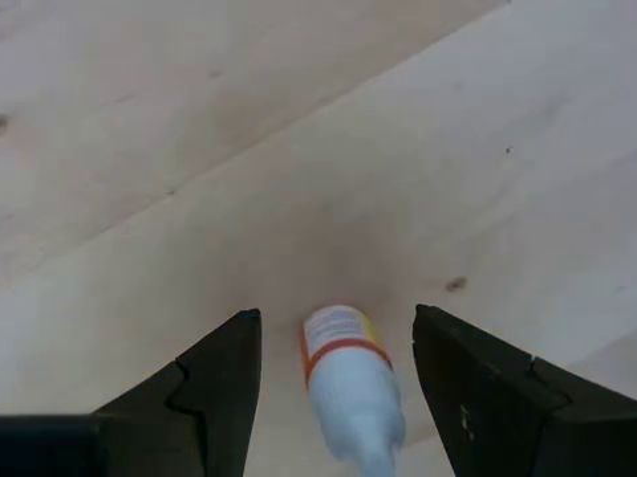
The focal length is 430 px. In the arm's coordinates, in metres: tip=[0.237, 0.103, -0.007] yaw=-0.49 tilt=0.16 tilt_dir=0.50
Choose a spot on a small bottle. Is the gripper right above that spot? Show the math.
Small bottle: pixel (351, 382)
Where the gripper would land: (334, 317)
Gap right in the image ≈ -0.001 m
Gap up in the image ≈ -0.003 m
Image right, in the arm's axes = (cos(yaw), sin(yaw)) = (cos(-0.49), sin(-0.49)) = (0.882, -0.471)
Image up, in the arm's axes = (-sin(yaw), cos(yaw)) = (0.471, 0.882)
Move = gap right × image right + gap up × image up = -0.001 × (0.882, -0.471) + (-0.003) × (0.471, 0.882) = (-0.002, -0.002) m
Target = tip + move = (0.237, 0.103) + (-0.002, -0.002) = (0.235, 0.101) m
Length of the move = √((-0.002)² + (-0.002)²) = 0.003 m
Lined up (within 0.02 m)? 0.003 < 0.02, so yes
